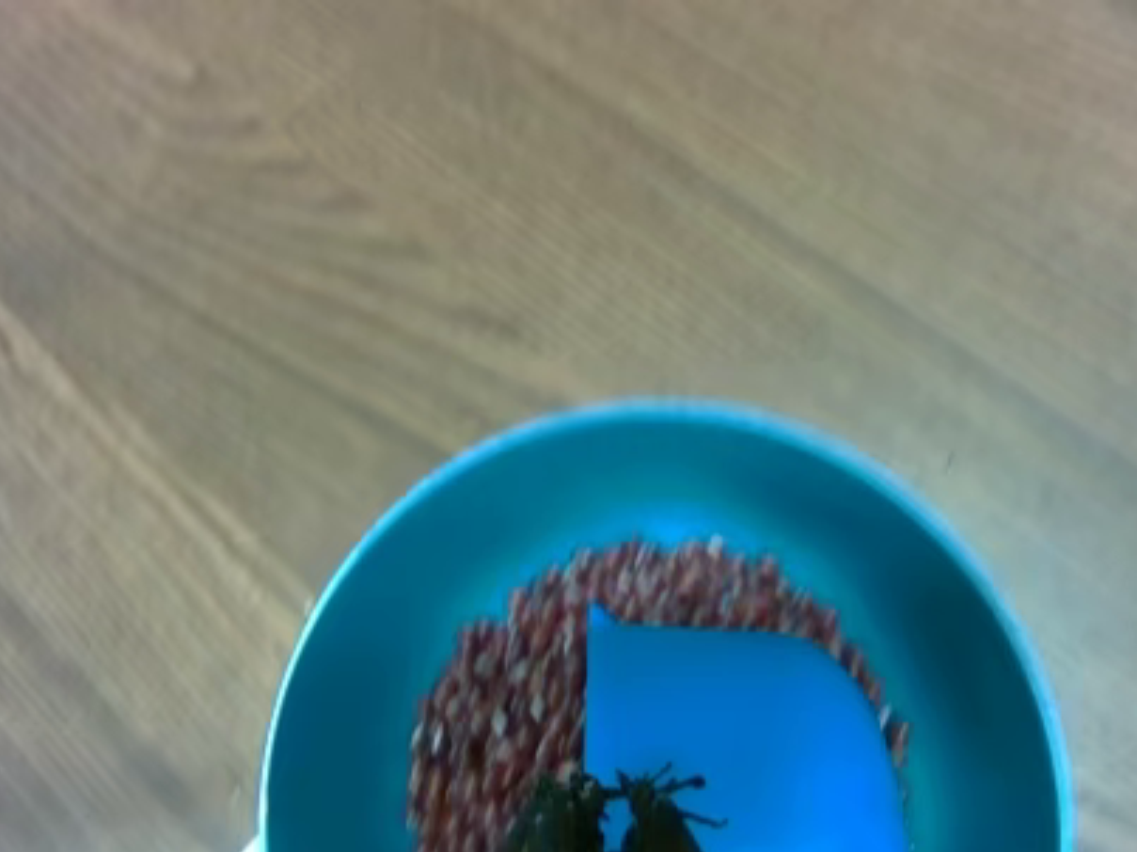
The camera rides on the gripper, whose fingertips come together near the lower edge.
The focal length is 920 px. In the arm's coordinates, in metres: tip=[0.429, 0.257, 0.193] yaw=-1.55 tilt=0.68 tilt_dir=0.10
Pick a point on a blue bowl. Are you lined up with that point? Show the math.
Blue bowl: at (661, 469)
Where the gripper would land if lowered vertically: (671, 771)
Gap right in the picture ≈ 0.000 m
Gap up in the picture ≈ 0.076 m
Picture right, in the arm's axes = (cos(yaw), sin(yaw)) = (cos(-1.55), sin(-1.55)) = (0.021, -1.000)
Picture up, in the arm's axes = (-sin(yaw), cos(yaw)) = (1.000, 0.021)
Move = gap right × picture right + gap up × picture up = 0.000 × (0.021, -1.000) + 0.076 × (1.000, 0.021) = (0.076, 0.002) m
Target = tip + move = (0.429, 0.257) + (0.076, 0.002) = (0.505, 0.259) m
Distance to move = √(0.076² + 0.002²) = 0.076 m
Lined up (within 0.02 m)? 0.076 ≥ 0.02, so no
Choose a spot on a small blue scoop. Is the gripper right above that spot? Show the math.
Small blue scoop: at (734, 706)
Where the gripper would land if lowered vertically: (671, 771)
Gap right in the picture ≈ 0.013 m
Gap up in the picture ≈ 0.015 m
Picture right, in the arm's axes = (cos(yaw), sin(yaw)) = (cos(-1.55), sin(-1.55)) = (0.021, -1.000)
Picture up, in the arm's axes = (-sin(yaw), cos(yaw)) = (1.000, 0.021)
Move = gap right × picture right + gap up × picture up = 0.013 × (0.021, -1.000) + 0.015 × (1.000, 0.021) = (0.015, -0.013) m
Target = tip + move = (0.429, 0.257) + (0.015, -0.013) = (0.444, 0.244) m
Distance to move = √(0.015² + (-0.013)²) = 0.01985 m
Lined up (within 0.02 m)? 0.01985 < 0.02, so yes
